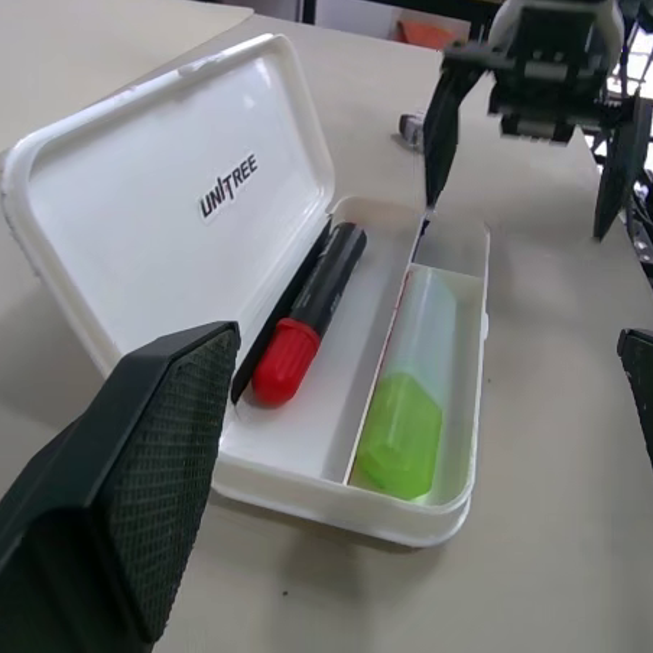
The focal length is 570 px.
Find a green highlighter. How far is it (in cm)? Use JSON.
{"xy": [406, 408], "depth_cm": 18.7}
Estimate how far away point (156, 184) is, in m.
0.174
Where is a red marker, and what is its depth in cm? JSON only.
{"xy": [304, 322], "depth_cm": 21.8}
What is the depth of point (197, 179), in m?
0.196
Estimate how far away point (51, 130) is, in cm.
13.4
